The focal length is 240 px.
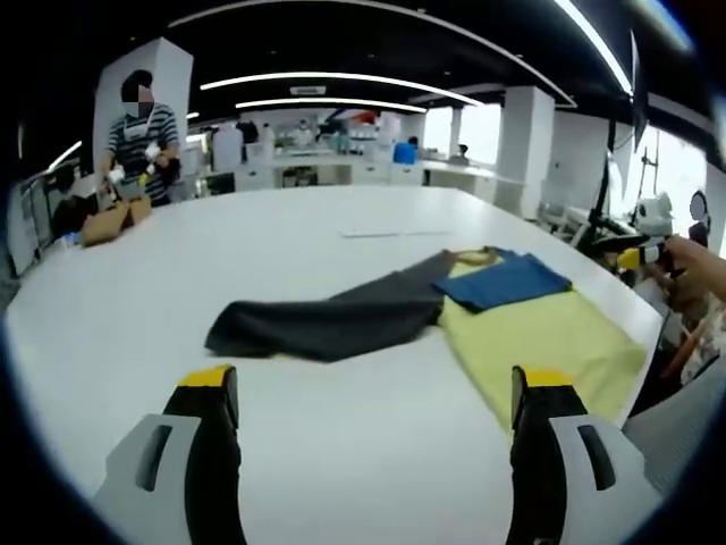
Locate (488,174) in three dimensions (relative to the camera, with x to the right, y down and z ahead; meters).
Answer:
(1.615, -1.323, 2.932)

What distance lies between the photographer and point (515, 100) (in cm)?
291.9

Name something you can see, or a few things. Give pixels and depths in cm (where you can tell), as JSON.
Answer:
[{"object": "brown box", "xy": [111, 221]}, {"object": "white table", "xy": [169, 271], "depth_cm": 35.1}, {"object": "thin pale strip", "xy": [385, 234], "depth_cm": 55.1}, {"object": "dark grey sleeve", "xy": [328, 321], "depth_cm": 27.3}]

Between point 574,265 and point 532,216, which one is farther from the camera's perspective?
point 532,216

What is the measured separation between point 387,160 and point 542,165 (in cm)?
301.4

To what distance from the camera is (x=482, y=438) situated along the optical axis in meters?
0.16

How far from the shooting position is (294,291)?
0.34m

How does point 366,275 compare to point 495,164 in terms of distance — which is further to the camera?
point 495,164

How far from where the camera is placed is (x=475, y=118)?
4520 mm

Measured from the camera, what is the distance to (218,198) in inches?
34.19

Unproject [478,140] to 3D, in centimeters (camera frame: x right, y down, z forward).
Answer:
(240.9, -294.7, 460.7)

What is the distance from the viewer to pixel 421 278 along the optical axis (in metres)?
0.38

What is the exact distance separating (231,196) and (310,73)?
13.729 feet

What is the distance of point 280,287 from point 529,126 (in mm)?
4413

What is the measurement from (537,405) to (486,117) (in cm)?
595.1

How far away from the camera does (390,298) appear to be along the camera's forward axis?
33.4cm

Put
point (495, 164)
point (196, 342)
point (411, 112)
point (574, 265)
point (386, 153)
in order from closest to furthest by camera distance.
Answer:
1. point (196, 342)
2. point (574, 265)
3. point (386, 153)
4. point (495, 164)
5. point (411, 112)

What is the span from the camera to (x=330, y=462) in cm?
14.8
